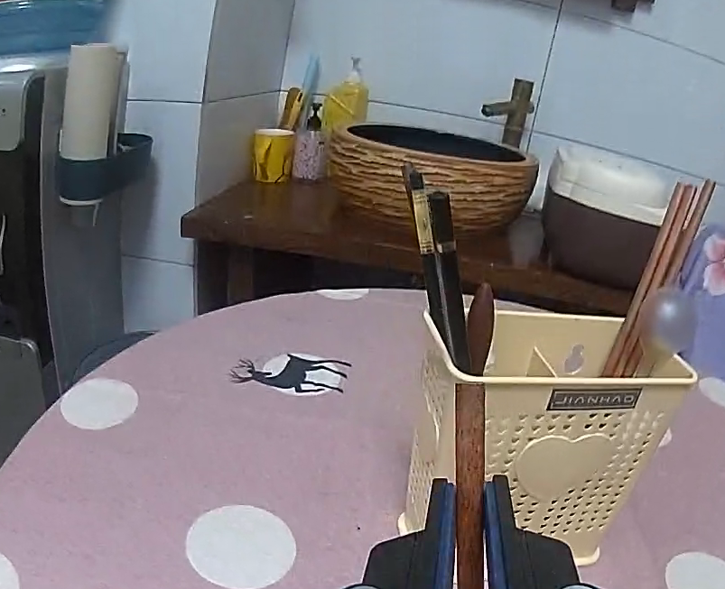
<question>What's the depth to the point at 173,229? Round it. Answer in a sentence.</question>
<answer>It's 98 centimetres away.</answer>
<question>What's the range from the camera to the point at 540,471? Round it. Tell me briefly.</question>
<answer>Roughly 26 centimetres from the viewpoint.</answer>
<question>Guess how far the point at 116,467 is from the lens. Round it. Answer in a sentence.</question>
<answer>It's about 36 centimetres away.</answer>
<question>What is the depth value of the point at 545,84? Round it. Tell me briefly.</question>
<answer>Maybe 113 centimetres.</answer>
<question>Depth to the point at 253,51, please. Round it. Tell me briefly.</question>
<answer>Roughly 102 centimetres.</answer>
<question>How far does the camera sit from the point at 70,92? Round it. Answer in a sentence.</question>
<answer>It's roughly 68 centimetres from the lens.</answer>
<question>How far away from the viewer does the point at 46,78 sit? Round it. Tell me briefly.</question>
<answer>Close to 65 centimetres.</answer>
